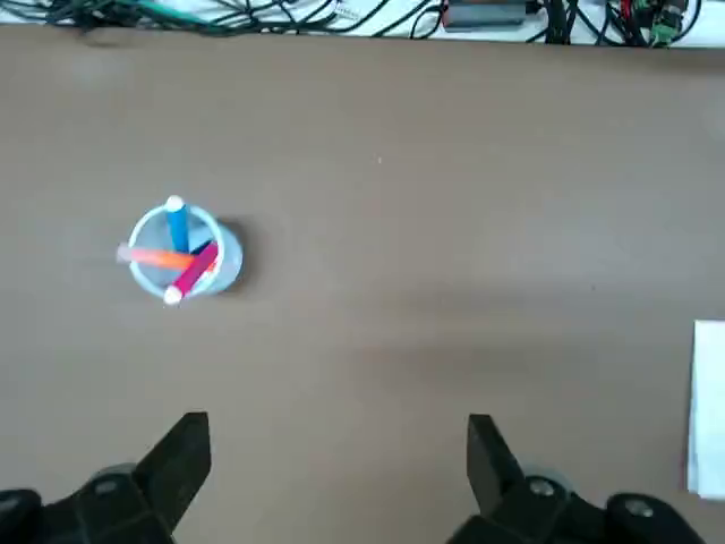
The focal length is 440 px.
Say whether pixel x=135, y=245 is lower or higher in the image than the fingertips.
Higher.
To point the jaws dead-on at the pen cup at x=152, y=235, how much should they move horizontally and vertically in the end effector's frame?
20.8cm to the left; 5.7cm up.
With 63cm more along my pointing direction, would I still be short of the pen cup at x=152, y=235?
No.
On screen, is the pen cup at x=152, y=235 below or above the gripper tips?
Above.
